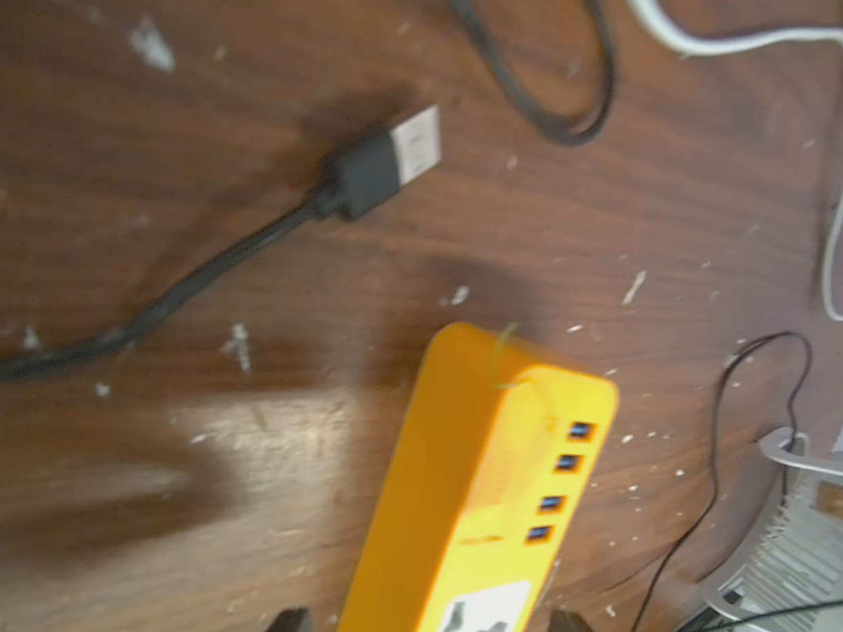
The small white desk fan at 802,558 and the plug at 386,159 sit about 0.357 metres from each other.
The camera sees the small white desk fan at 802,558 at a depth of 0.293 metres.
